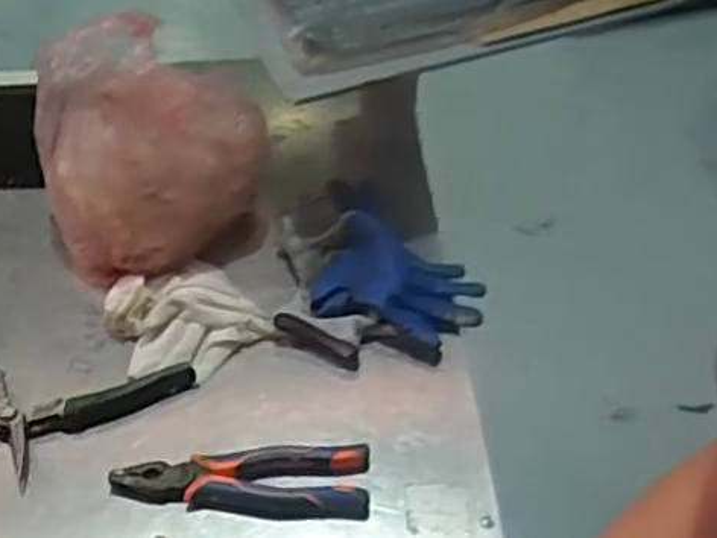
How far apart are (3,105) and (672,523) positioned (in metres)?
0.813

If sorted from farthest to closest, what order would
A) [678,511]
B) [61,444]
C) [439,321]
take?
[439,321] → [61,444] → [678,511]

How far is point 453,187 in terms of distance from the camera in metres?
1.914

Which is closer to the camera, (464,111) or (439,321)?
(439,321)

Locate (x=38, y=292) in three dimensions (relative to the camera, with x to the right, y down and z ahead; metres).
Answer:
(-0.285, 0.021, 0.835)

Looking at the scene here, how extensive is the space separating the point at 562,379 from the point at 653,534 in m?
1.429

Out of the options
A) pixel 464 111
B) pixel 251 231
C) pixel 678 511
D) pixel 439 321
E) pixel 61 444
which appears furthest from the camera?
pixel 464 111

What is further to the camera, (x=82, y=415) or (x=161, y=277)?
(x=161, y=277)

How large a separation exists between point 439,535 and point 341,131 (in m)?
0.446

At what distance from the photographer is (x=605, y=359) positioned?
1912 mm

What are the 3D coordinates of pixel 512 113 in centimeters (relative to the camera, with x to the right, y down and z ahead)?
(30.6, -30.9, 189.2)

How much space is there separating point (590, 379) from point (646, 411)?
0.121 metres

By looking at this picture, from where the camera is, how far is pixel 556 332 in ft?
6.369

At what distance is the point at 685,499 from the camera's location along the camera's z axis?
50.3 centimetres

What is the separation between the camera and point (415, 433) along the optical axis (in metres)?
0.755

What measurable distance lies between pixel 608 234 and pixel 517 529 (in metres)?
0.624

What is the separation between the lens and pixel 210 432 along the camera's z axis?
0.738 m

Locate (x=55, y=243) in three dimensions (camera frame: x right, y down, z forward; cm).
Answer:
(-27.9, -2.3, 86.3)

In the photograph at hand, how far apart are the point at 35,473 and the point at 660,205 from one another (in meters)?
1.542

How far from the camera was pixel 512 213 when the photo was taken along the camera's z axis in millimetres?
1947

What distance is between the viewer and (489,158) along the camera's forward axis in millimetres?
1911

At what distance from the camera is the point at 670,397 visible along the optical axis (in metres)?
1.876

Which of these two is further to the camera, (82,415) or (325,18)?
(325,18)
